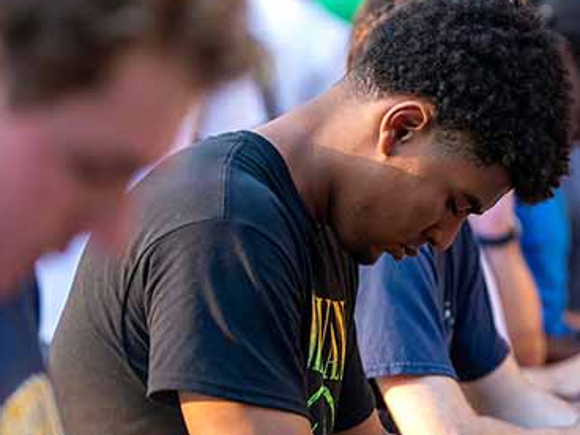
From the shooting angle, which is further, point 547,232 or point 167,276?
point 547,232

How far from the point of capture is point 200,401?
2824 mm

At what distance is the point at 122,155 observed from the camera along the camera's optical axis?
5.22 ft

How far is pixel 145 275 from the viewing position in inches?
116

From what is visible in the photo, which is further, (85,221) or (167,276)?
(167,276)

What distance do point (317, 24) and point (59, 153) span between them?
5.76 meters

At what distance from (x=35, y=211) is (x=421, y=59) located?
1.69 meters

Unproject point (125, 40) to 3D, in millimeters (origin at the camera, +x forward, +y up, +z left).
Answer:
(1554, 151, 140)

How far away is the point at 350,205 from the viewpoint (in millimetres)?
3147

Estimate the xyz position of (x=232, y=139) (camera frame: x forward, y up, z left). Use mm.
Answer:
(3094, 132, 97)

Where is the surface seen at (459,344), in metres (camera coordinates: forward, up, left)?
(4.17, -0.29, -0.39)

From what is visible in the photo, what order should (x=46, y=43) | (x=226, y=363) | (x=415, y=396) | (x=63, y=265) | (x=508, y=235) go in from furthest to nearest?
1. (x=63, y=265)
2. (x=508, y=235)
3. (x=415, y=396)
4. (x=226, y=363)
5. (x=46, y=43)

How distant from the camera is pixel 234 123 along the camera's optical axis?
6.23 meters

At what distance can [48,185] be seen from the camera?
1542 mm

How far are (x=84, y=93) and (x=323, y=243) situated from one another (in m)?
1.63

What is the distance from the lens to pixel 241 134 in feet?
10.2

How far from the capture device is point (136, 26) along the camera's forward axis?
155cm

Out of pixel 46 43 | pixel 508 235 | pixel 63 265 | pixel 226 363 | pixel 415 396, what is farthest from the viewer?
pixel 63 265

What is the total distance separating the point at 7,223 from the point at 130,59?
178 millimetres

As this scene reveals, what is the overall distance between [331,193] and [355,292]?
0.83 feet

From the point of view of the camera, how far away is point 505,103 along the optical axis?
309cm

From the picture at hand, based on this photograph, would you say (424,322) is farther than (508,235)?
No

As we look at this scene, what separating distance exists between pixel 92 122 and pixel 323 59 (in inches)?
221
